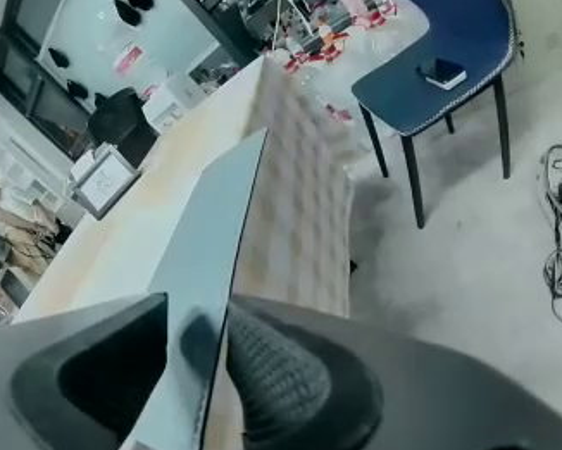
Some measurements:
Q: Tell me the distance between the camera and the point at [37, 97].
A) 3.6 m
B) 6.7 m
C) 1.9 m
A: C
Q: Work out which of the point at [392, 114] and the point at [149, 28] is closer to the camera.
A) the point at [392, 114]
B) the point at [149, 28]
A: A
Q: Judge whether the point at [9, 135] lies more than 0.94 m away from the camera.
A) No
B) Yes
A: B
Q: The point at [154, 100] — depth?
A) 0.7 m
B) 0.4 m
C) 2.4 m
D) 1.3 m
A: D
Q: Quick one: depth of the point at [212, 28]?
A) 1.4 m
B) 2.8 m
C) 2.0 m
A: A
Q: If you stretched a string from the point at [373, 156] straight to the point at [149, 28], how long would it be?
A) 1.8 m
B) 7.6 m
C) 2.9 m
D) 4.7 m
A: A
Q: Less than 3 m from the camera: is that where the point at [373, 156] is?
A) No
B) Yes
A: B
